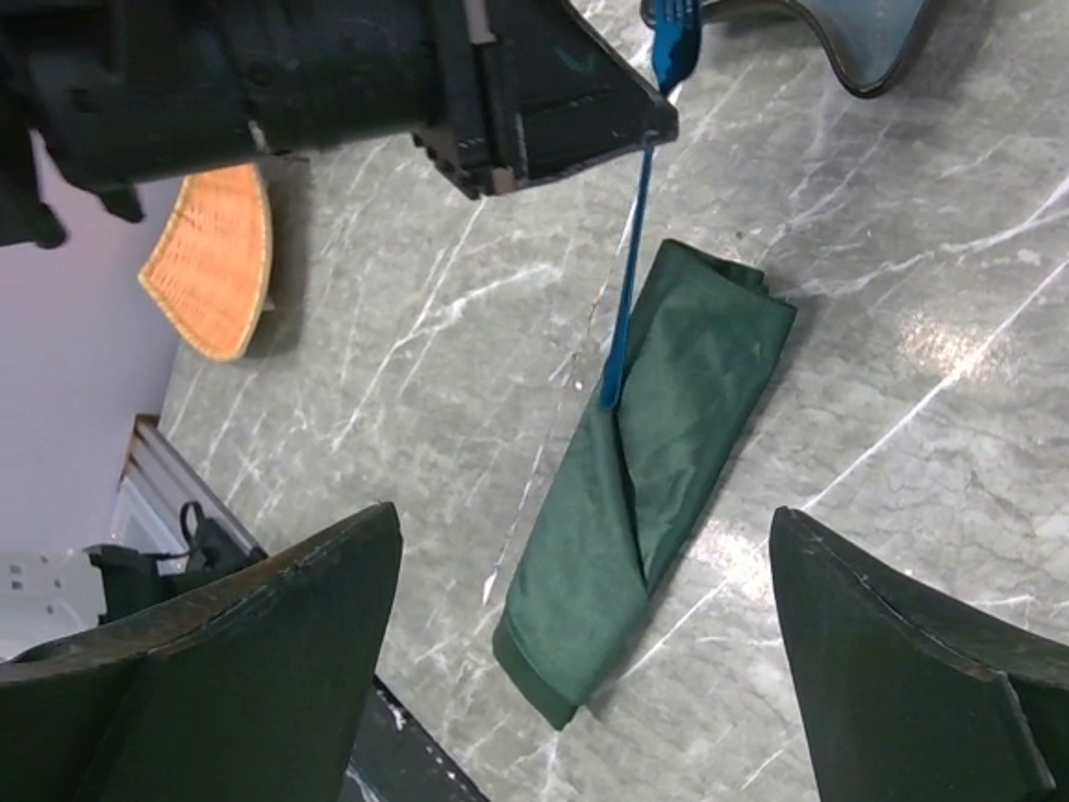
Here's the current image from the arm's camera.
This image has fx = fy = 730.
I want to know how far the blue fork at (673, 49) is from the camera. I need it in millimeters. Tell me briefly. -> 280 mm.
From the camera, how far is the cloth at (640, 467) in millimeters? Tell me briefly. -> Roughly 372 mm from the viewpoint.
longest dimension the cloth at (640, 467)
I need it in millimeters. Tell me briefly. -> Best guess, 250 mm.
